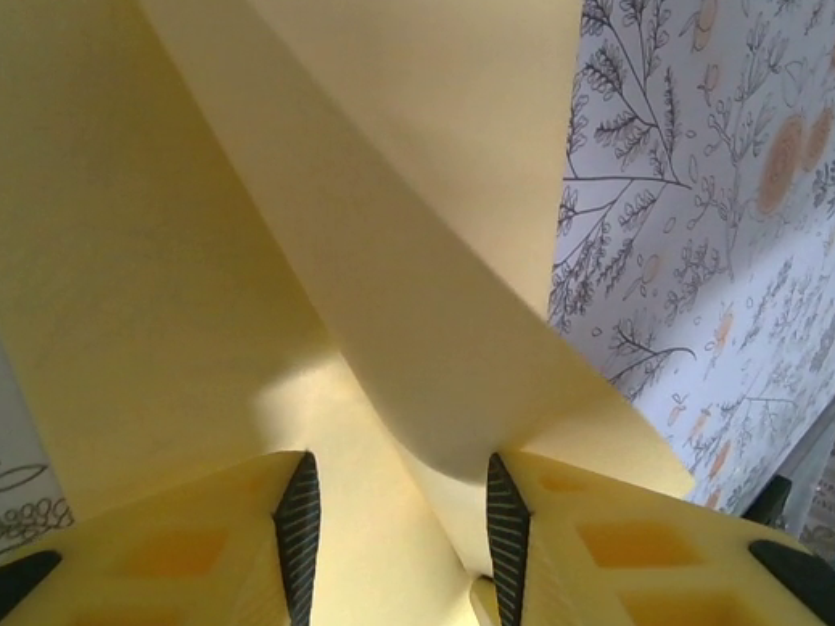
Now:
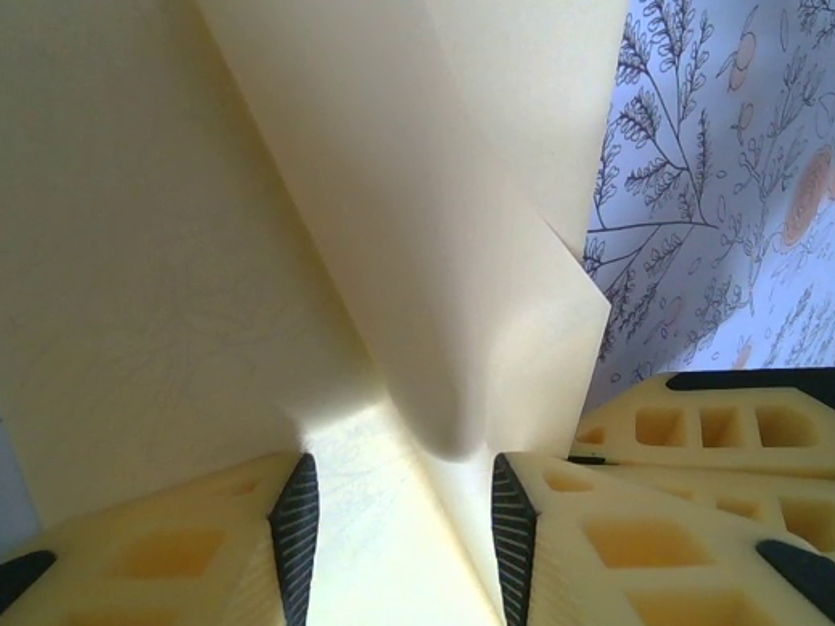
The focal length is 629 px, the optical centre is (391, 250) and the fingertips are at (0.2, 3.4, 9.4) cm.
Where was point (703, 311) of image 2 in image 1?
[682, 272]
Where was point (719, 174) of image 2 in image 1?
[689, 134]
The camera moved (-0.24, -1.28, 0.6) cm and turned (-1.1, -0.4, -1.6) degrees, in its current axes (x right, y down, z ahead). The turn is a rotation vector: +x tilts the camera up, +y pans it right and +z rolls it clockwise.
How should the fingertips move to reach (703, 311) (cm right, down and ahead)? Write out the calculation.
Same point in image 1: (682, 272)
Lens distortion: small
Corrected for the turn = (682, 272) rotated by (1.1, 0.4, 1.6) degrees = (687, 268)
Disparity in y = 268 - 311 = -43 px
Pixels from centre = 268 - 250 = 18 px
Depth = (focal length * move down - pixels from centre * move ahead) / disparity = (629 * (-1.28) - 18 * 0.6) / (-43) = (-805.12 - 10.8) / (-43) = -815.92 / (-43) = 19.0 cm
Right of the camera = (x - centre x) * depth / focal length = (703 - 391) * 19.0 / 629 = 9.4 cm
Down from the camera = (y - centre y) * depth / focal length = (311 - 250) * 19.0 / 629 = 1.8 cm
From the fingertips = (right, down, depth) - fingertips = (9.4, 1.8, 19.0) - (0.2, 3.4, 9.4) = (9.2, -1.6, 9.6) cm
Between the fingers? no
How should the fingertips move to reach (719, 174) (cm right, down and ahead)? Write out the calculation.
Same point in image 1: (689, 134)
Lens distortion: small
Corrected for the turn = (689, 134) rotated by (1.1, 0.4, 1.6) degrees = (699, 130)
Disparity in y = 130 - 174 = -44 px
Pixels from centre = 130 - 250 = -120 px
Depth = (focal length * move down - pixels from centre * move ahead) / disparity = (629 * (-1.28) - (-120) * 0.6) / (-44) = (-805.12 - (-72)) / (-44) = -733.12 / (-44) = 16.7 cm
Right of the camera = (x - centre x) * depth / focal length = (719 - 391) * 16.7 / 629 = 8.7 cm
Down from the camera = (y - centre y) * depth / focal length = (174 - 250) * 16.7 / 629 = -2.0 cm
From the fingertips = (right, down, depth) - fingertips = (8.7, -2.0, 16.7) - (0.2, 3.4, 9.4) = (8.5, -5.4, 7.3) cm
Between the fingers? no
